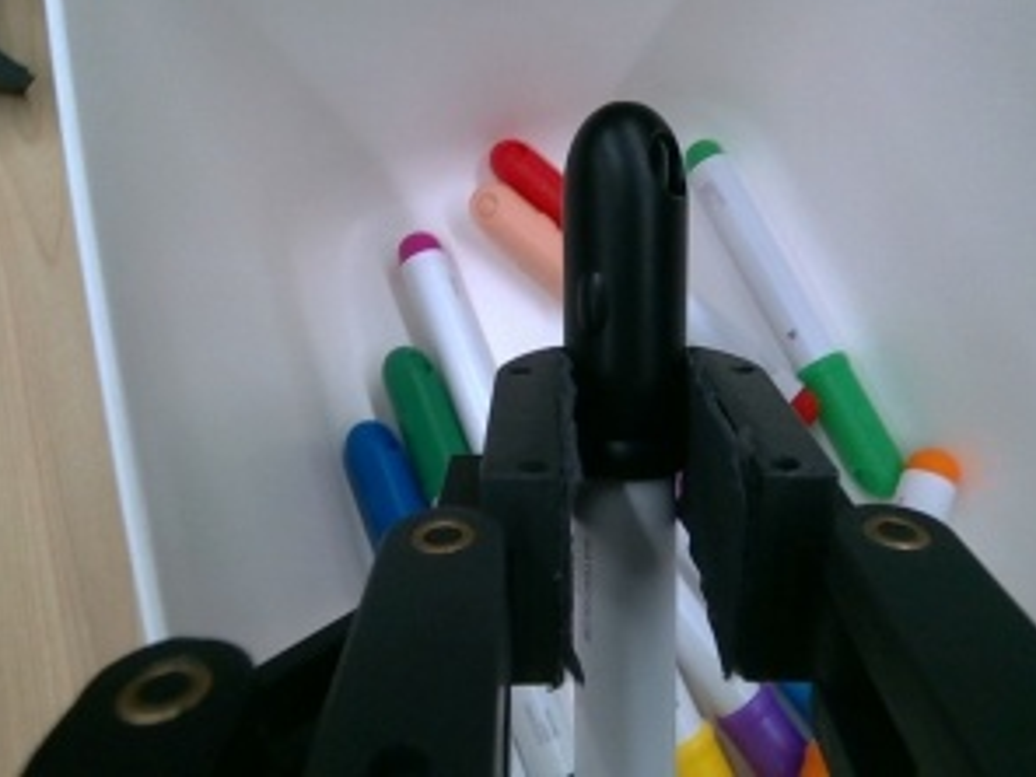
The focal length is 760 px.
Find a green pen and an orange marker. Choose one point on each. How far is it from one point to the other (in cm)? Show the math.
Green pen: at (421, 400), depth ≈ 22.1 cm
Orange marker: at (516, 225), depth ≈ 24.3 cm
Difference across the image ≈ 6.0 cm
Depth difference = 24.3 − 22.1 = 2.2 cm
Straight-line distance = √(difference across the image² + depth difference²) = √(6.0² + 2.2²) = 6.4 cm
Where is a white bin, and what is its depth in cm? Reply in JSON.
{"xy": [1002, 110], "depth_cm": 17.4}
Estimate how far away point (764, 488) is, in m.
0.073
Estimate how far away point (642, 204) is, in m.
0.097
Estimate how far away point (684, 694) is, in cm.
20.5
